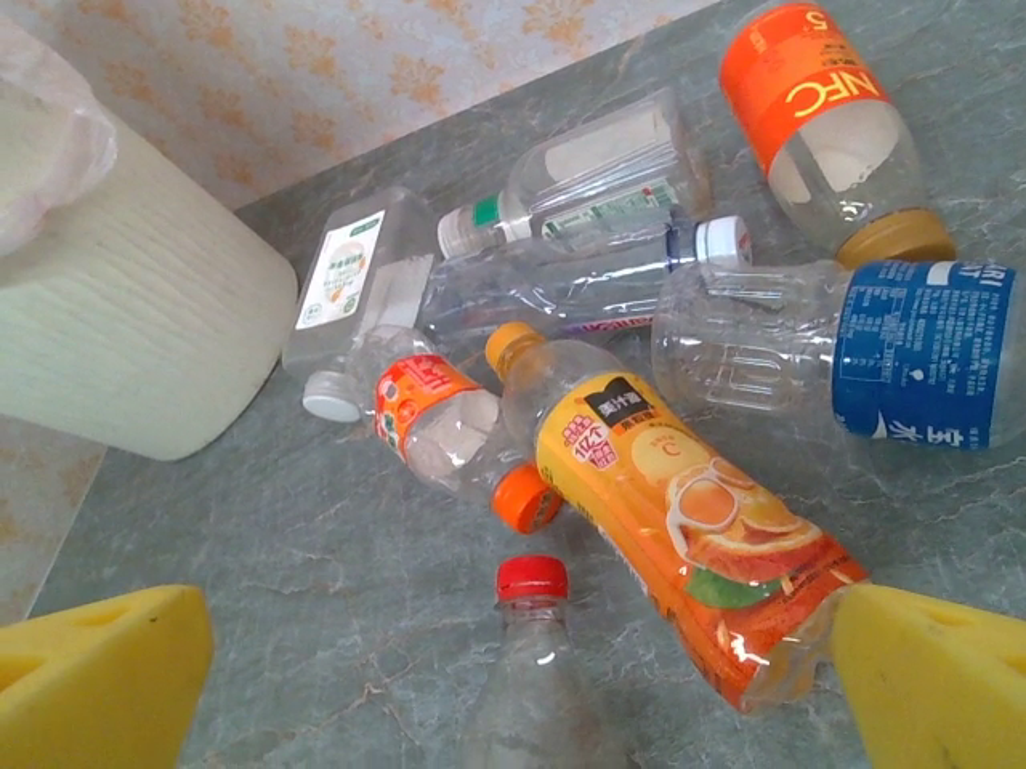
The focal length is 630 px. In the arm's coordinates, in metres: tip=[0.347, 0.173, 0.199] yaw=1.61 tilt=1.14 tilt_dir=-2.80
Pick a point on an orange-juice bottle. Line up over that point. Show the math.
Orange-juice bottle: at (690, 529)
Spot straight below the gripper: (774, 708)
Error right in the image ≈ -0.009 m
Error up in the image ≈ 0.052 m
Image right, in the arm's axes = (cos(yaw), sin(yaw)) = (cos(1.61), sin(1.61)) = (-0.039, 0.999)
Image up, in the arm's axes = (-sin(yaw), cos(yaw)) = (-0.999, -0.039)
Move = error right × image right + error up × image up = -0.009 × (-0.039, 0.999) + 0.052 × (-0.999, -0.039) = (-0.052, -0.011) m
Goal = tip + move = (0.347, 0.173) + (-0.052, -0.011) = (0.295, 0.162) m
Length of the move = √((-0.052)² + (-0.011)²) = 0.053 m
Already lined up (within 0.02 m)? 0.053 ≥ 0.02, so no
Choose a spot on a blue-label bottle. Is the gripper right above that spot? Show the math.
Blue-label bottle: at (874, 345)
Spot straight below the gripper: (774, 708)
Error right in the image ≈ 0.062 m
Error up in the image ≈ 0.101 m
Image right, in the arm's axes = (cos(yaw), sin(yaw)) = (cos(1.61), sin(1.61)) = (-0.039, 0.999)
Image up, in the arm's axes = (-sin(yaw), cos(yaw)) = (-0.999, -0.039)
Move = error right × image right + error up × image up = 0.062 × (-0.039, 0.999) + 0.101 × (-0.999, -0.039) = (-0.103, 0.058) m
Goal = tip + move = (0.347, 0.173) + (-0.103, 0.058) = (0.244, 0.231) m
Length of the move = √((-0.103)² + 0.058²) = 0.118 m
Lined up (within 0.02 m)? 0.118 ≥ 0.02, so no
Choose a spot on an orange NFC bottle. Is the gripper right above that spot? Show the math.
Orange NFC bottle: at (810, 112)
Spot straight below the gripper: (774, 708)
Error right in the image ≈ 0.073 m
Error up in the image ≈ 0.220 m
Image right, in the arm's axes = (cos(yaw), sin(yaw)) = (cos(1.61), sin(1.61)) = (-0.039, 0.999)
Image up, in the arm's axes = (-sin(yaw), cos(yaw)) = (-0.999, -0.039)
Move = error right × image right + error up × image up = 0.073 × (-0.039, 0.999) + 0.220 × (-0.999, -0.039) = (-0.223, 0.064) m
Goal = tip + move = (0.347, 0.173) + (-0.223, 0.064) = (0.124, 0.237) m
Length of the move = √((-0.223)² + 0.064²) = 0.232 m
Lined up (within 0.02 m)? 0.232 ≥ 0.02, so no
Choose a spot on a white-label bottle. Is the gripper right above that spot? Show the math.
White-label bottle: at (353, 273)
Spot straight below the gripper: (774, 708)
Error right in the image ≈ -0.210 m
Error up in the image ≈ 0.274 m
Image right, in the arm's axes = (cos(yaw), sin(yaw)) = (cos(1.61), sin(1.61)) = (-0.039, 0.999)
Image up, in the arm's axes = (-sin(yaw), cos(yaw)) = (-0.999, -0.039)
Move = error right × image right + error up × image up = -0.210 × (-0.039, 0.999) + 0.274 × (-0.999, -0.039) = (-0.266, -0.220) m
Goal = tip + move = (0.347, 0.173) + (-0.266, -0.220) = (0.081, -0.047) m
Length of the move = √((-0.266)² + (-0.220)²) = 0.345 m
Lined up (within 0.02 m)? 0.345 ≥ 0.02, so no
